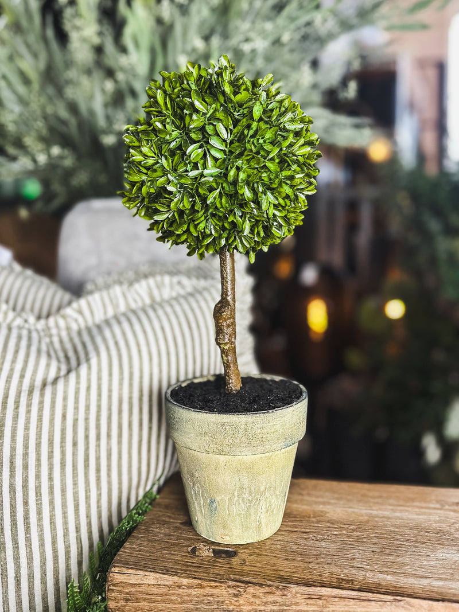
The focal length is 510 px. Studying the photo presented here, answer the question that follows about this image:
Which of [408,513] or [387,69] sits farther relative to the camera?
[387,69]

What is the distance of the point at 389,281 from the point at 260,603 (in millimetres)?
1875

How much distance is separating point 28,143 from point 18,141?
0.18 metres

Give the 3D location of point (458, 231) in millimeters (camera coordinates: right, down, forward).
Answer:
(876, -285, 1964)

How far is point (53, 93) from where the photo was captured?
1.47 meters

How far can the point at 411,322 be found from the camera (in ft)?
6.84

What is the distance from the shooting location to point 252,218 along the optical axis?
22.2 inches

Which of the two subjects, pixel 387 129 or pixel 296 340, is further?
pixel 387 129

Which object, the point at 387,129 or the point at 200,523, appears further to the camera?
the point at 387,129

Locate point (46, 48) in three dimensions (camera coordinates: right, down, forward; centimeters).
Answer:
(-56, -79, 157)

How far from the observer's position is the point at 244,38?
51.5 inches

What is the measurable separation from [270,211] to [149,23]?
1072 millimetres

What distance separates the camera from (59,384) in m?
0.70

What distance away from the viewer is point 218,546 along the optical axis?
0.62 m

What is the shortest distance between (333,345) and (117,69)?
6.62 ft

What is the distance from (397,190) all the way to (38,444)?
2.10 metres

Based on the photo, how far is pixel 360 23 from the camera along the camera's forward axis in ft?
4.64

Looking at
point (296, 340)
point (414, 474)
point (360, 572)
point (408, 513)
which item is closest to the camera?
point (360, 572)

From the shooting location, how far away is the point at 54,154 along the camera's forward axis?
1341mm

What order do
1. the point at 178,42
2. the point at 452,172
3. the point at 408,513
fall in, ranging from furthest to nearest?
the point at 452,172 > the point at 178,42 > the point at 408,513

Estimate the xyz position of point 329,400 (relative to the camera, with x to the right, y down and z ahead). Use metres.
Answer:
(0.54, 0.51, 2.77)

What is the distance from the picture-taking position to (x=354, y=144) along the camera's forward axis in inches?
64.4

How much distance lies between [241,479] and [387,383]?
1.67 m
